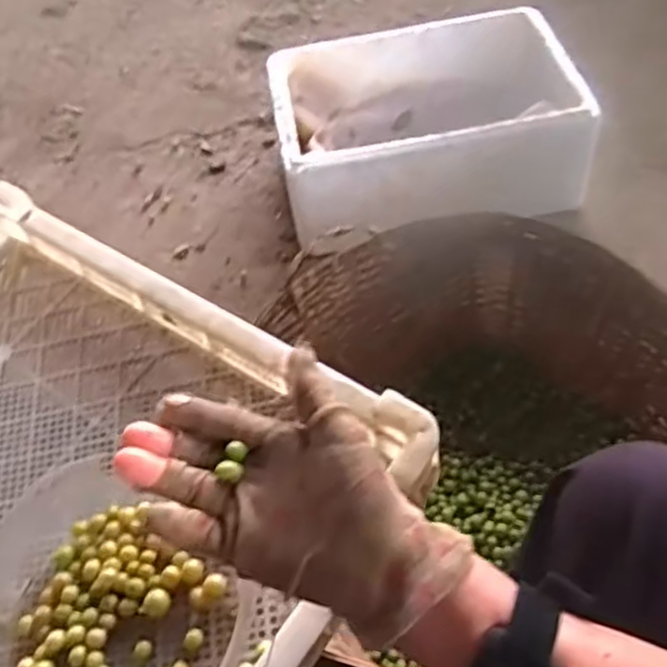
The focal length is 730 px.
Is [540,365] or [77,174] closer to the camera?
[540,365]

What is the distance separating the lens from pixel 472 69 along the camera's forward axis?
1.45 metres

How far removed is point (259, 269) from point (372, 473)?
966 mm

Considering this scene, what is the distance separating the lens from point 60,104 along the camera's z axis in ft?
5.85

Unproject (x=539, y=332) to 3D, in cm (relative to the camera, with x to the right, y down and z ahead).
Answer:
(29.0, -0.2, 102.3)

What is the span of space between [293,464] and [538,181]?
96.2cm

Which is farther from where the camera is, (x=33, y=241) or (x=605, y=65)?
(x=605, y=65)

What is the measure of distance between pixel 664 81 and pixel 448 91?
1.609 ft

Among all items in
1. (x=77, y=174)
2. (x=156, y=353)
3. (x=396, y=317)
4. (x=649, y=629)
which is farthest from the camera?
(x=77, y=174)

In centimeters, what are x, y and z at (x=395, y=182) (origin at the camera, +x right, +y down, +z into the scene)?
(10.2, -24.8, 118.9)

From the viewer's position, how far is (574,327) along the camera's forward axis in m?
0.97

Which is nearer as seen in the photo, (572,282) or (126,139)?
(572,282)

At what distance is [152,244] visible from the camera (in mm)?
1373

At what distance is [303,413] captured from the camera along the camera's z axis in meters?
0.38

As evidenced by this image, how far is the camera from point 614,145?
1476 mm

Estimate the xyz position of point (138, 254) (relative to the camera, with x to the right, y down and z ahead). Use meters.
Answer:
(-0.365, -0.148, 1.358)

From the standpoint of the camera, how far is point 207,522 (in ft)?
1.23

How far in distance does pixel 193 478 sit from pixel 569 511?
0.21m

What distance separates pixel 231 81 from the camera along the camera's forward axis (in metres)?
1.71

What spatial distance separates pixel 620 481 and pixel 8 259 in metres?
0.77

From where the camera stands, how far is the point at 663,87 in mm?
1548

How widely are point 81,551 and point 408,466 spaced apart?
0.29 m

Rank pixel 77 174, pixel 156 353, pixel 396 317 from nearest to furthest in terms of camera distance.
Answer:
pixel 156 353 < pixel 396 317 < pixel 77 174
